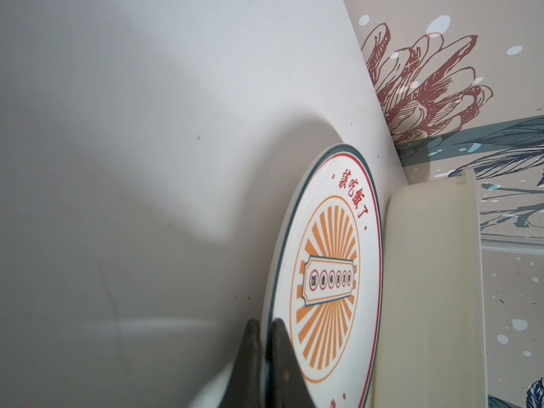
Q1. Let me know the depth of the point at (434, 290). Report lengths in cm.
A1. 24.4 centimetres

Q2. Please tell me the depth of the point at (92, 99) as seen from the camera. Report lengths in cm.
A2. 5.3 centimetres

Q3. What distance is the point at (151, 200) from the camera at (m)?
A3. 0.066 metres

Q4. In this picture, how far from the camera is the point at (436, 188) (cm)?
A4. 28.4 centimetres

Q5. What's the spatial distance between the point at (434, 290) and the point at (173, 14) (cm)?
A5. 29.7 centimetres

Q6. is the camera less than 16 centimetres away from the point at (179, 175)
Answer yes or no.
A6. Yes

